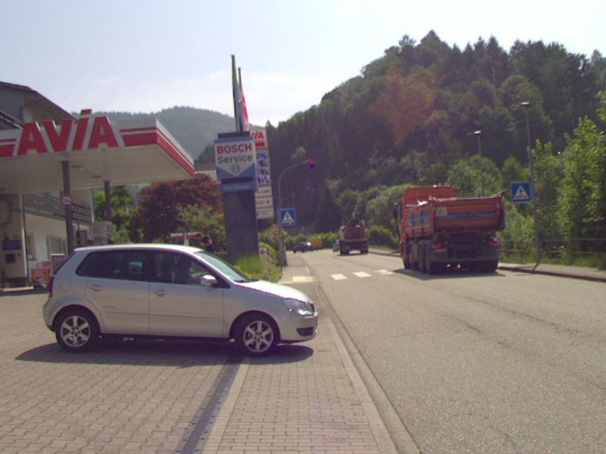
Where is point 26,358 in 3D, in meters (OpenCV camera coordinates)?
(-3.59, 1.65, 8.85)

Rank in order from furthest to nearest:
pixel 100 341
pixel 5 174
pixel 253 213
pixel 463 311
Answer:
1. pixel 5 174
2. pixel 253 213
3. pixel 463 311
4. pixel 100 341

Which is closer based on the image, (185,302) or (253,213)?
(185,302)

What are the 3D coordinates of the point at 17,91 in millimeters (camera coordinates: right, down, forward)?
(-12772, -5924, 30698)

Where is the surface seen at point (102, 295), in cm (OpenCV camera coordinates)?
(-270, 90, 921)

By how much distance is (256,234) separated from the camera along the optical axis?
20.2m

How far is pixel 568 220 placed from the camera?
2672 centimetres

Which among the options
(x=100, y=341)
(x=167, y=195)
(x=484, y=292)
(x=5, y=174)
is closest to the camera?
(x=100, y=341)

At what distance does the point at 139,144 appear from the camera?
21.0m

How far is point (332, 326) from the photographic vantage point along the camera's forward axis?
12931mm

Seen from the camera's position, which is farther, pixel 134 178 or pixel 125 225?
pixel 125 225

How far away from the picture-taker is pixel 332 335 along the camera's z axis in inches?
464

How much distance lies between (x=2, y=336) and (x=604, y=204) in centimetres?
1914

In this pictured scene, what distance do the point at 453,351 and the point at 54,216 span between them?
31255mm

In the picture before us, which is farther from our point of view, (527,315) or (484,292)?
(484,292)

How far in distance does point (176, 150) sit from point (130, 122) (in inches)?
145

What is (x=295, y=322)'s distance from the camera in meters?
9.13

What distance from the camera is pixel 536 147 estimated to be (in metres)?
31.3

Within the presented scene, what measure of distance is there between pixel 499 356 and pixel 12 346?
22.2ft

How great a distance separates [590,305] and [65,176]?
16.5 metres

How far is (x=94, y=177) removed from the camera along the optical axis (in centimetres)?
2571

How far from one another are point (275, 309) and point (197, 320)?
106cm

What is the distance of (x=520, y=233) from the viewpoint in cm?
3504
